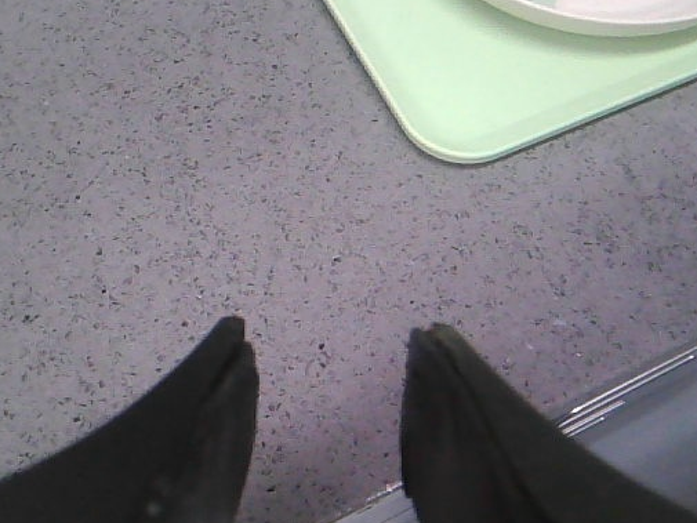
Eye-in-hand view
1. Tell me the distance from the viewpoint to the spot at pixel (170, 158).
roughly 33.0 cm
2. Tell me the distance from the viewpoint to the spot at pixel (178, 312).
roughly 29.6 cm
3. Tell me the distance from the viewpoint to the spot at pixel (376, 302).
roughly 29.9 cm
4. Tell me the distance from the viewpoint to the spot at pixel (218, 406).
roughly 9.3 cm
5. Tell me the distance from the viewpoint to the spot at pixel (104, 129).
roughly 33.7 cm
6. Tell me the distance from the viewpoint to the spot at pixel (243, 102).
roughly 34.5 cm
